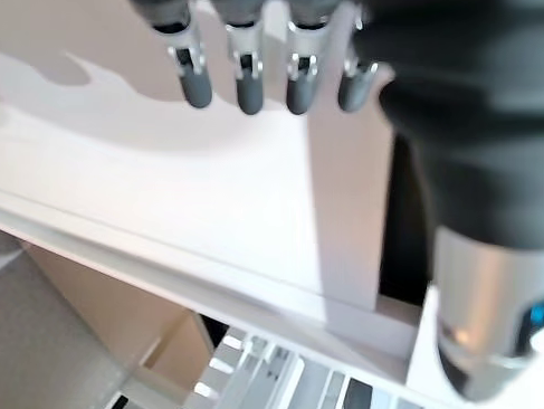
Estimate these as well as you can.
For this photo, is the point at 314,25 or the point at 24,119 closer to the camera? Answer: The point at 314,25 is in front.
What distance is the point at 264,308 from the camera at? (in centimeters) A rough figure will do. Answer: It's 33 cm away.
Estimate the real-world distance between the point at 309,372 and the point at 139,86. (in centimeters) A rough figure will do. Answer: Looks like 32 cm.
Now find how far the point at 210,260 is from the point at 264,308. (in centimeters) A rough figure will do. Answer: Estimated: 7 cm.
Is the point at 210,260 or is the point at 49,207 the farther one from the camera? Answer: The point at 49,207 is deeper.
